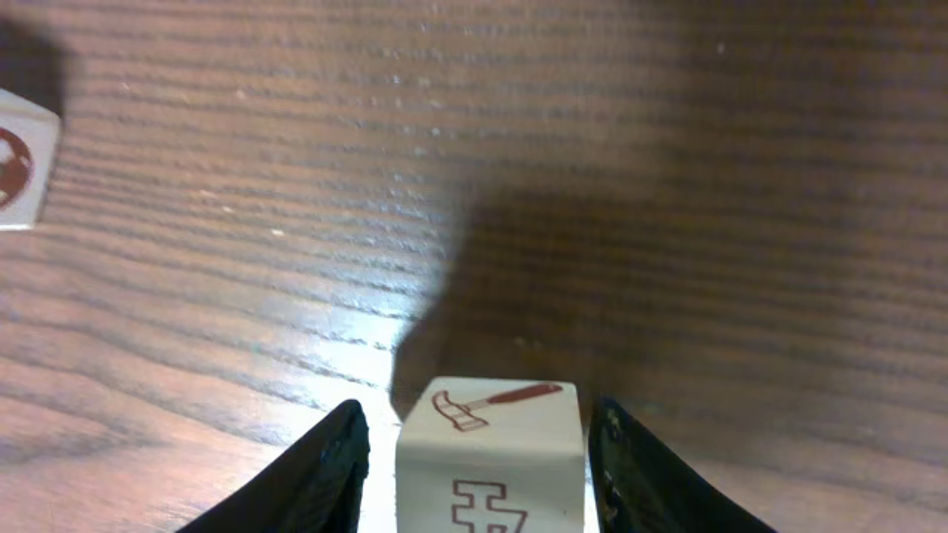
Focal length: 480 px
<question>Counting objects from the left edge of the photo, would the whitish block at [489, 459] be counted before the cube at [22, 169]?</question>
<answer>no</answer>
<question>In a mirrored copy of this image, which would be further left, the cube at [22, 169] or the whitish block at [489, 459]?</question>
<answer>the whitish block</answer>
